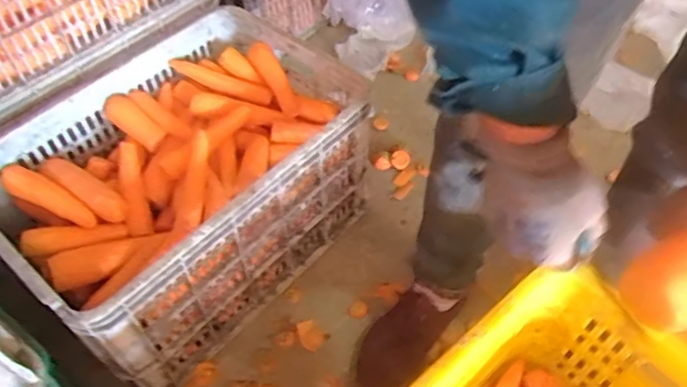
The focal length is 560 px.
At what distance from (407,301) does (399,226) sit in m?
0.210

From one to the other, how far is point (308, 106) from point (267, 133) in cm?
8.0

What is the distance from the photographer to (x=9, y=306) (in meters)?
0.876

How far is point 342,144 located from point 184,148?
242 mm

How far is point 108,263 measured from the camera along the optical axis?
0.781m

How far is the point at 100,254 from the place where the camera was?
786 mm

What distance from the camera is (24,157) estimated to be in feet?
2.939

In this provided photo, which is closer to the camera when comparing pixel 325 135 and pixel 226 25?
pixel 325 135

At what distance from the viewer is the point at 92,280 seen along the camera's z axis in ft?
2.569

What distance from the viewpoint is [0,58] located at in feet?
2.929

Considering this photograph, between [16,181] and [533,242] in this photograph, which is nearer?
[533,242]

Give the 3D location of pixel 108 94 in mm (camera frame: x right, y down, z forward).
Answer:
(-392, -164, 936)

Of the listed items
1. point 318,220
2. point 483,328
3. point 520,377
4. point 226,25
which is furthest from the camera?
point 226,25

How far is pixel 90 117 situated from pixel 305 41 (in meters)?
0.602

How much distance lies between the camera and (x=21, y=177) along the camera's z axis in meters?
0.884

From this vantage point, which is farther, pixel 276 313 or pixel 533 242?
pixel 276 313

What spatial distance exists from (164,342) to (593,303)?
565mm

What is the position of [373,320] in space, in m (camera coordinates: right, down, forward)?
(0.048, 0.207, 0.914)

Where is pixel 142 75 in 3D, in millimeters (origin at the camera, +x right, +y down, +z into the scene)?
(-346, -202, 970)

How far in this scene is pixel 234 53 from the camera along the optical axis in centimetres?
99.0

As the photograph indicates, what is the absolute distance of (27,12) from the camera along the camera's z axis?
34.17 inches

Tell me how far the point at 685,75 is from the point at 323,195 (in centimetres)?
52.2

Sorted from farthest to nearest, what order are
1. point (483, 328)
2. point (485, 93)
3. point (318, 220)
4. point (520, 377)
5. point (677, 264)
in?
point (318, 220), point (520, 377), point (483, 328), point (485, 93), point (677, 264)
